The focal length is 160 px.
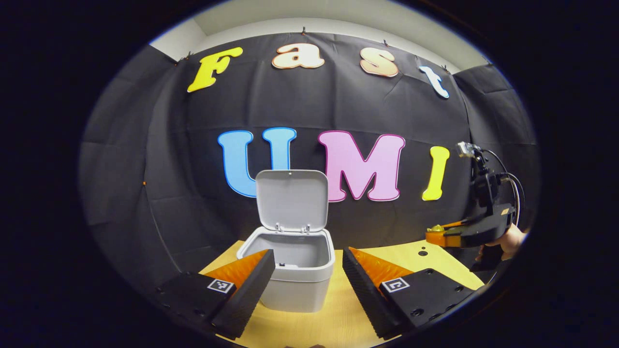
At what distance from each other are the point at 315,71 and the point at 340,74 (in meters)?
0.106

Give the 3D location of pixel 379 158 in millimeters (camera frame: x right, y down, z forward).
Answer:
(278, -89, 567)

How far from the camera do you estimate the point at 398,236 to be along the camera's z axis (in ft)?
2.222

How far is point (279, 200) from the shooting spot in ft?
1.377

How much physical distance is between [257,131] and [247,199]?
13.15 inches

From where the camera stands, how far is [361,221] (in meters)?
0.653

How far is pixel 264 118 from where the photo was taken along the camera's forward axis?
1.802 ft

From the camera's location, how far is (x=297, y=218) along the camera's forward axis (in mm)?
431

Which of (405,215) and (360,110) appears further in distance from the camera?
(405,215)

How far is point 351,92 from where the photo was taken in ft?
1.689

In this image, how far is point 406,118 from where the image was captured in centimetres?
51.8

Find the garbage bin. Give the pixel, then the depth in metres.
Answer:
(295, 270), 0.241 metres

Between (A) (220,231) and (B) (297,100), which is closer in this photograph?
(B) (297,100)

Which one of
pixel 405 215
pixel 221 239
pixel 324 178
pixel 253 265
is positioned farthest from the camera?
pixel 221 239

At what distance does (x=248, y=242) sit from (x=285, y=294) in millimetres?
177

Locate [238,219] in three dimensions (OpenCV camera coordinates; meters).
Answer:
(-0.350, 0.230, 0.678)

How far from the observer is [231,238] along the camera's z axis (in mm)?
721

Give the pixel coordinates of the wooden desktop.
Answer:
(338, 319)

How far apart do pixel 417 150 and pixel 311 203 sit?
52.9 centimetres
